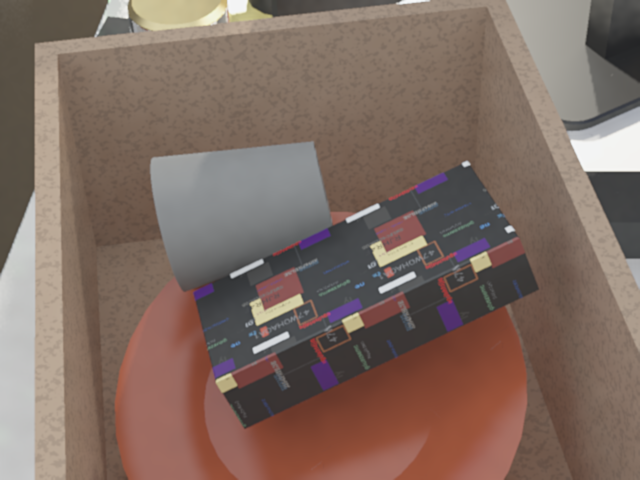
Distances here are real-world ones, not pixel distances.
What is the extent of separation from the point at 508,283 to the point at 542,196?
0.098 m

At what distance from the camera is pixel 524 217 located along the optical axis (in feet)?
2.662

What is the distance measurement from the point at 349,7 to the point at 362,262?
27.4 cm

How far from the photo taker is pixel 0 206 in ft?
4.813

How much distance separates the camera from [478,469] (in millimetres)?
707

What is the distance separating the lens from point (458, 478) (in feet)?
2.319

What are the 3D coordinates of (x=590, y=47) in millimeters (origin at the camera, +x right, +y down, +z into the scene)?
(221, -157, 1072)

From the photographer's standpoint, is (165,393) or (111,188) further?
(111,188)

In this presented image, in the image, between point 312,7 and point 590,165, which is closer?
point 312,7

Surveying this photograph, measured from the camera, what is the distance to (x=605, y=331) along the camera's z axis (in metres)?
0.676

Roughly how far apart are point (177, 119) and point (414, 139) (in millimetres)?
165

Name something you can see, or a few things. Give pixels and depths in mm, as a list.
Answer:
- cup (236, 207): 726 mm

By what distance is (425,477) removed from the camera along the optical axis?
713 mm

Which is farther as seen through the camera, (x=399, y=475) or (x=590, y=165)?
(x=590, y=165)

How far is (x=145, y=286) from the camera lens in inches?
35.44

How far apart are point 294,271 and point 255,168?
0.062 m

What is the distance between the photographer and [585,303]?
0.705m

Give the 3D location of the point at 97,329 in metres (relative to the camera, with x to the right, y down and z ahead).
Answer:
(-0.144, 0.058, 0.852)
